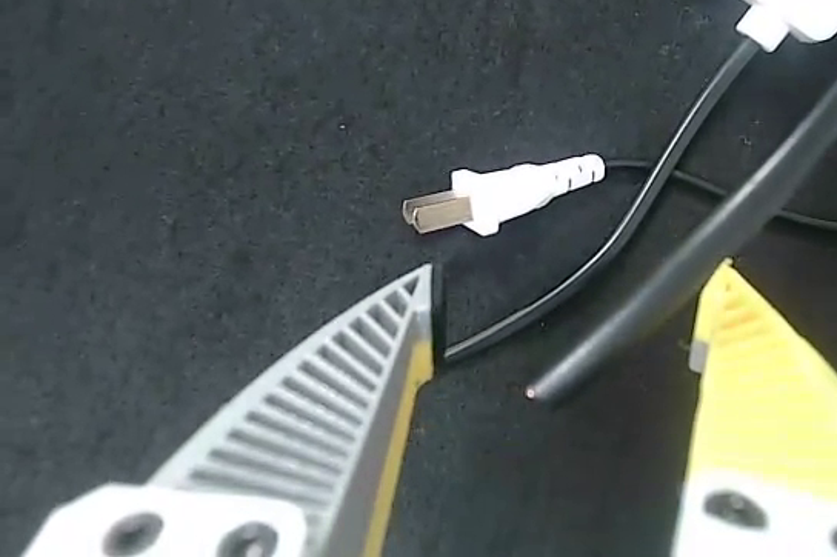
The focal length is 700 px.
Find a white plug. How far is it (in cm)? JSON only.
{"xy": [480, 202], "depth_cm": 17.1}
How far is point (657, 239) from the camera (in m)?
0.19
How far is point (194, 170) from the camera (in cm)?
18.6
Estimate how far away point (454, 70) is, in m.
0.19
